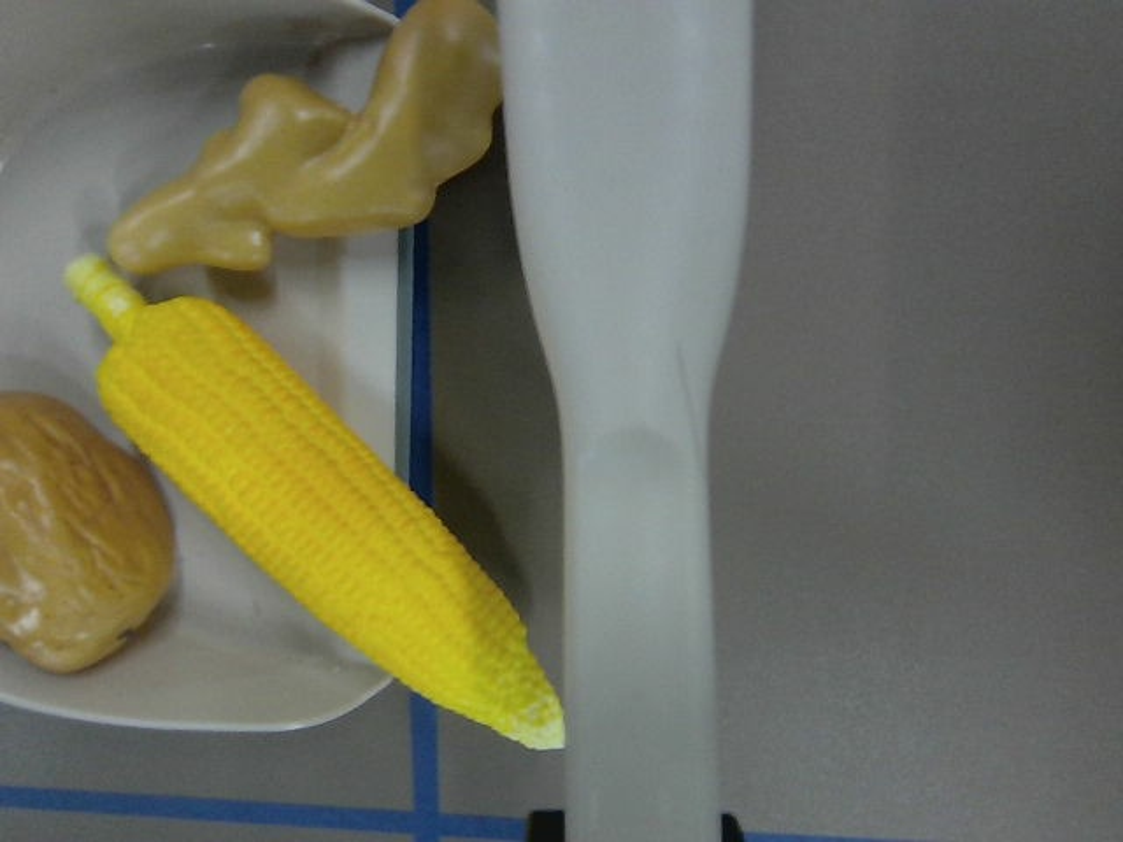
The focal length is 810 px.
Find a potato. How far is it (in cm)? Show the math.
Location: (88, 542)
Opposite edges: (86, 421), (86, 665)
Size in pixels = 665 - 421 = 244 px
Physical size ≈ 8.0 cm
Depth = focal length × physical size / size in pixels = 810 × 8.0 / 244 = 26.6 cm
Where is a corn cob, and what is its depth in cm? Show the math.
Location: (193, 385)
Opposite edges: (72, 264), (555, 746)
Size in pixels = √((555 - 72)² + (746 - 264)²) = 682 px
Physical size ≈ 21.9 cm
Depth = focal length × physical size / size in pixels = 810 × 21.9 / 682 = 26.0 cm
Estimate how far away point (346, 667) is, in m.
0.293
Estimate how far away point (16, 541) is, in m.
0.248
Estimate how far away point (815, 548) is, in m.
0.279
